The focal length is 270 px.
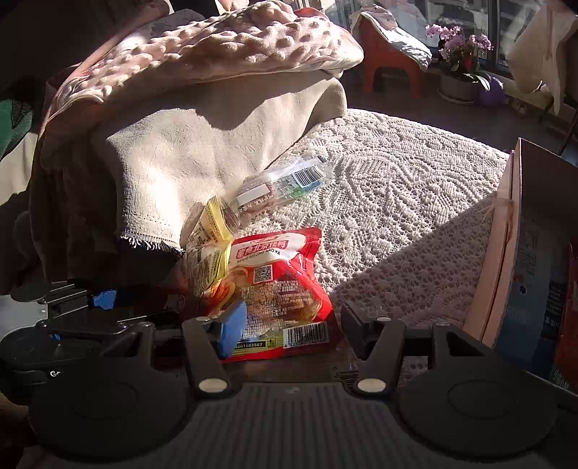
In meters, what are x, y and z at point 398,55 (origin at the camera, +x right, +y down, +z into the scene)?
(0.632, -1.114, 1.214)

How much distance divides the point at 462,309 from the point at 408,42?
5.706ft

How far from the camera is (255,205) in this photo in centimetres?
24.1

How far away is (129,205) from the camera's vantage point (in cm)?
17.5

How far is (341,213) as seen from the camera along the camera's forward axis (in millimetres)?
238

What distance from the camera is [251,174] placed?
28.4 centimetres

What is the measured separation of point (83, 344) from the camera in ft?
0.380

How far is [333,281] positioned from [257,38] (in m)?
0.213

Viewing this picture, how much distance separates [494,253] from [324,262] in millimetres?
131

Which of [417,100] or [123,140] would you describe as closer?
[123,140]

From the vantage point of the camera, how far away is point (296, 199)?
0.849ft

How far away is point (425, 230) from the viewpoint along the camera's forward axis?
0.208 metres

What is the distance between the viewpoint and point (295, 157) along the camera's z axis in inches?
11.39

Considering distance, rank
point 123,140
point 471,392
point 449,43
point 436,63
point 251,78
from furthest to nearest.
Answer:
1. point 436,63
2. point 449,43
3. point 251,78
4. point 123,140
5. point 471,392

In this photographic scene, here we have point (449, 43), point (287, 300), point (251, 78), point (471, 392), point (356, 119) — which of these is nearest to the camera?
point (471, 392)

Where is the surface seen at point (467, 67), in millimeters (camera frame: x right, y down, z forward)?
(1091, -1084, 1123)

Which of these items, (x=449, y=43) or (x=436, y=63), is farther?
(x=436, y=63)

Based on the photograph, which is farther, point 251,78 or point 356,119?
point 356,119

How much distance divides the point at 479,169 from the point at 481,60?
6.362 ft

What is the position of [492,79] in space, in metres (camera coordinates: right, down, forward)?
(1.271, -1.037, 1.098)

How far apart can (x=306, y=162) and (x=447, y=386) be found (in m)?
0.259

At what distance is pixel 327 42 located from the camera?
0.208 meters

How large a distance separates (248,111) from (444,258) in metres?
0.225
